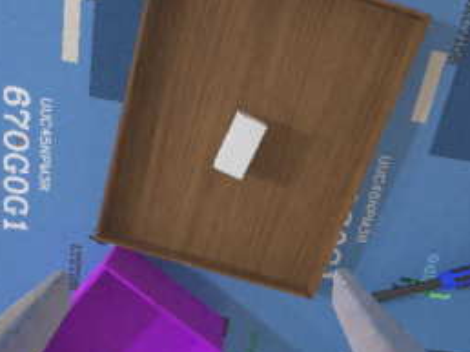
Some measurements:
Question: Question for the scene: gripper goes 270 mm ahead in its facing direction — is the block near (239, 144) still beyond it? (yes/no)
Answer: no

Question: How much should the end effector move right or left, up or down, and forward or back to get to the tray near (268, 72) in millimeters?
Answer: 42 mm to the right, then 74 mm up, then 215 mm forward

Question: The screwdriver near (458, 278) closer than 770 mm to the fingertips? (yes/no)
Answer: yes

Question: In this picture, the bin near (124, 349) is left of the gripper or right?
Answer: left

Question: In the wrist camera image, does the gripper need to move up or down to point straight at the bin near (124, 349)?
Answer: down

